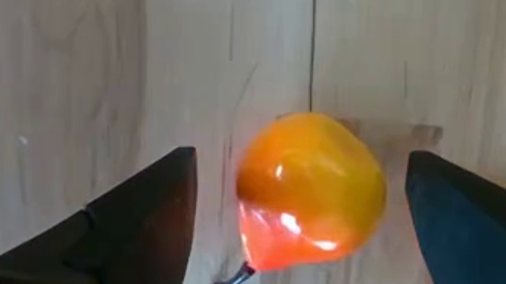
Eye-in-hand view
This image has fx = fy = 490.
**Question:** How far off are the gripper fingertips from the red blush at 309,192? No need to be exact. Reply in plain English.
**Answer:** Distance from the fingertips to the red blush at 309,192: 16 millimetres.

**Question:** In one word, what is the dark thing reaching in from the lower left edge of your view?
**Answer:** Gripper

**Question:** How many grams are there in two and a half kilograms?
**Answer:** 2,500 grams

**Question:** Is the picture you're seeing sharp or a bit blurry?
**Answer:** It's a bit blurry, with soft edges and little fine detail.

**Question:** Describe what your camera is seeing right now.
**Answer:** A shiny, rounded orange object with a reddish area at its lower end sits on a pale, wood-look surface. My dark gripper fingers reach in from the left and right, with the object between them.

